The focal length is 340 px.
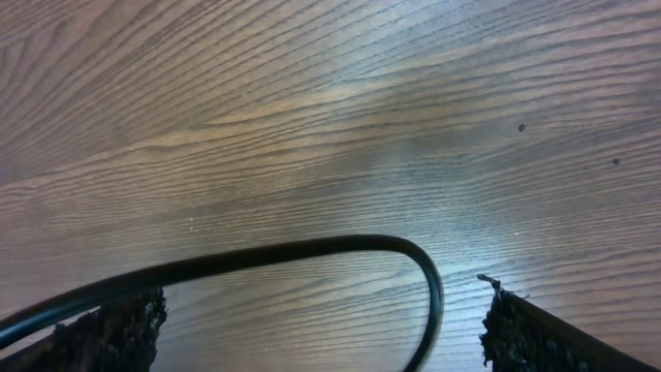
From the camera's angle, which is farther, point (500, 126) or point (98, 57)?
point (98, 57)

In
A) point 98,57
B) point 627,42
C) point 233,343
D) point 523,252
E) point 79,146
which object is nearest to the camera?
point 627,42

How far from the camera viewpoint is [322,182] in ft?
0.917

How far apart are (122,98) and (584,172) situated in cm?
37.7

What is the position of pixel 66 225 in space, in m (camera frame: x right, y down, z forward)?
(-0.300, 0.048, 0.382)

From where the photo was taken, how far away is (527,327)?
0.077 meters

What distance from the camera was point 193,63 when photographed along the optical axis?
10.83 inches

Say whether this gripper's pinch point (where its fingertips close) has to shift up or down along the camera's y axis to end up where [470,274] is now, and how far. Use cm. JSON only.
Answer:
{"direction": "down", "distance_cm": 3.8}

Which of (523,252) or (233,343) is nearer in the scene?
(523,252)

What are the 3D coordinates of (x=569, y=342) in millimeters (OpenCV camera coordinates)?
(47, 31, 65)

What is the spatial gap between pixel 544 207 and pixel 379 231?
0.402 ft

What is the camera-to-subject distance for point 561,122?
0.720 feet

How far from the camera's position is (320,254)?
0.303 m

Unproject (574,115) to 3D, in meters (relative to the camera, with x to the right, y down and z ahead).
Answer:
(0.161, -0.045, 0.216)

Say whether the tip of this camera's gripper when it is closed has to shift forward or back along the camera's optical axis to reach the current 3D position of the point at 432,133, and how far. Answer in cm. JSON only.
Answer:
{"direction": "forward", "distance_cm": 14.9}

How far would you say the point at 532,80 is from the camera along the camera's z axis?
216 millimetres

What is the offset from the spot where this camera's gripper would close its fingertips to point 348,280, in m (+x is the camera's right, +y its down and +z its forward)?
(0.019, 0.052, 0.210)

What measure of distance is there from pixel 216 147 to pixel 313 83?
0.106 metres

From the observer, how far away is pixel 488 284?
0.270 m

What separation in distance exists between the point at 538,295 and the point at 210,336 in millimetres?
333

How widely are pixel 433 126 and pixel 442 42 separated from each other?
0.184ft

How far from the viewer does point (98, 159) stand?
337 millimetres

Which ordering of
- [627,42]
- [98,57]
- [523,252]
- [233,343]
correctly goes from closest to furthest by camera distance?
[627,42]
[523,252]
[98,57]
[233,343]

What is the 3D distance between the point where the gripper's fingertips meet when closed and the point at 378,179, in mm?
180

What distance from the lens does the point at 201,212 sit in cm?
32.4

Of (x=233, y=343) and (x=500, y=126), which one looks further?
(x=233, y=343)

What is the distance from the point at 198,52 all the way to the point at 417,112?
0.594 ft
